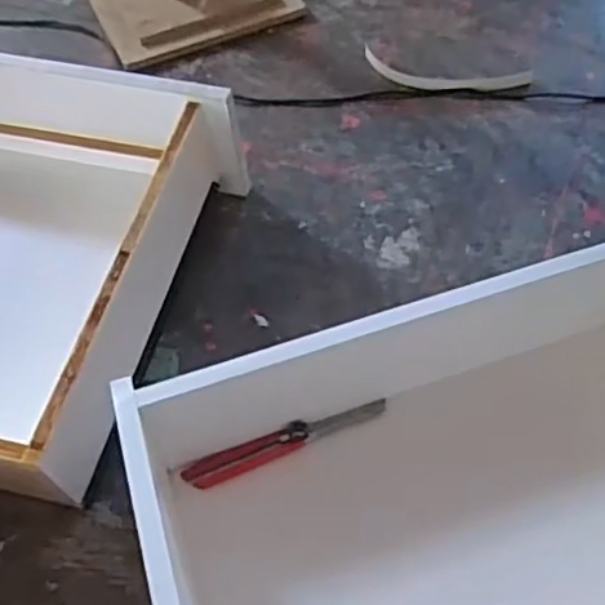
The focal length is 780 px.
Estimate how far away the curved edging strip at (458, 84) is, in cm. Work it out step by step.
Edge pixels: (364, 56), (531, 84)
Physical span parallel to the image plane ≈ 26.7 cm
Apparent span = √((531 - 364)² + (84 - 56)²) = 169 px
Distance from the camera = focal length × physical span / apparent span = 780 × 26.7 / 169 = 123.2 cm
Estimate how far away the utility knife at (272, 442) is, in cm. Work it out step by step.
Edge pixels: (184, 481), (386, 402)
Physical span parallel to the image plane ≈ 24.2 cm
Apparent span = √((386 - 184)² + (481 - 402)²) = 217 px
Distance from the camera = focal length × physical span / apparent span = 780 × 24.2 / 217 = 87.0 cm
